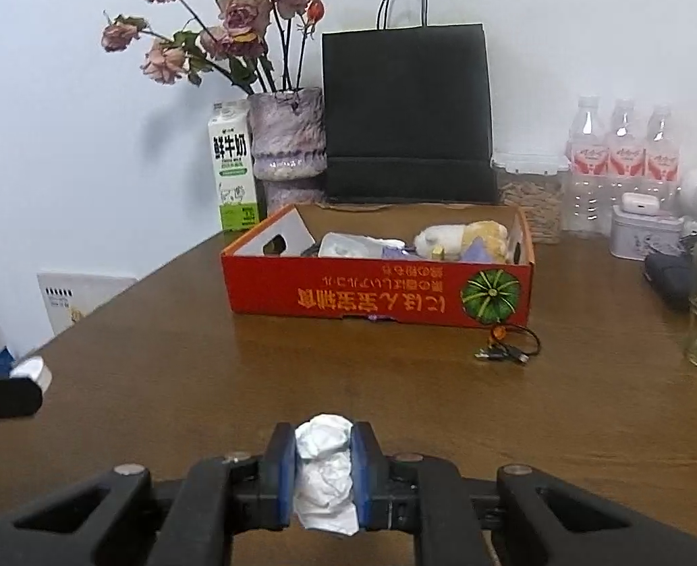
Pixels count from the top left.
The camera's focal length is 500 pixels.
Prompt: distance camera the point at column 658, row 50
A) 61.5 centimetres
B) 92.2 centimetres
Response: A

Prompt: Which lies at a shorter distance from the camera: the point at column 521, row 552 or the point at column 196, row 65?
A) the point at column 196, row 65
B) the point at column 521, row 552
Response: B

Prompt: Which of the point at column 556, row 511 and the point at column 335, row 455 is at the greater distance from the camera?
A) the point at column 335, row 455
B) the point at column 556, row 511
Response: A

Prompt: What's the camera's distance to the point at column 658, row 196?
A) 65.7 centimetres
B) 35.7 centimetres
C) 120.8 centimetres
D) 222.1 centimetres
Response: A

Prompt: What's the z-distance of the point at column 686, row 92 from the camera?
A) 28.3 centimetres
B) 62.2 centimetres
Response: B

